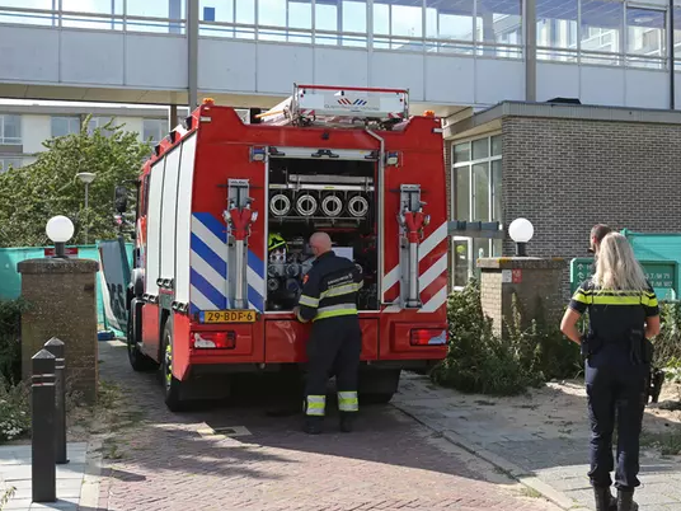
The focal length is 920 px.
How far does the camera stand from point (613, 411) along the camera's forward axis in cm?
555

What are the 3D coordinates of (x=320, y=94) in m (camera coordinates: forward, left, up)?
(8.23, 0.18, 1.44)

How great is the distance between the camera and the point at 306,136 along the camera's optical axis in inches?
330

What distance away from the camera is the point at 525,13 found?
940 inches

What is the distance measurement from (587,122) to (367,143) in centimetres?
1369

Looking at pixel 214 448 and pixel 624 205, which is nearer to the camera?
pixel 214 448

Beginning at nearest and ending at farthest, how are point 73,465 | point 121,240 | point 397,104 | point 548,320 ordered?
point 73,465 → point 397,104 → point 548,320 → point 121,240

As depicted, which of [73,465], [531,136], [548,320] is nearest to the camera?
[73,465]

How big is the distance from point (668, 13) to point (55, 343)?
22.5 m

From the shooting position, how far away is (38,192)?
106ft

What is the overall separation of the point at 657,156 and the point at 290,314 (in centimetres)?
1568

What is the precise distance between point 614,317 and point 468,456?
91.6 inches

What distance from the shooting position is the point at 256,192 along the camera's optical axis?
325 inches

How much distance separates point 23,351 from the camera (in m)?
8.82

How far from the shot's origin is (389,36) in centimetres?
2285

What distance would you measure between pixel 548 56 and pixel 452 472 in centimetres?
1926

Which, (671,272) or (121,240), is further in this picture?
(121,240)

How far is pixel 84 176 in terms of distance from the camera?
24072 mm

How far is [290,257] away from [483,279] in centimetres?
339

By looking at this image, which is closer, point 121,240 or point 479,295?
point 479,295

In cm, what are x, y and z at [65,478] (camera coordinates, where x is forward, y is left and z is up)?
(666, 196, -159)

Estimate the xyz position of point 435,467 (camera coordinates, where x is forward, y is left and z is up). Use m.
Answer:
(7.01, -0.72, -1.61)

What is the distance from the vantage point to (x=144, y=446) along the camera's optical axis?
306 inches
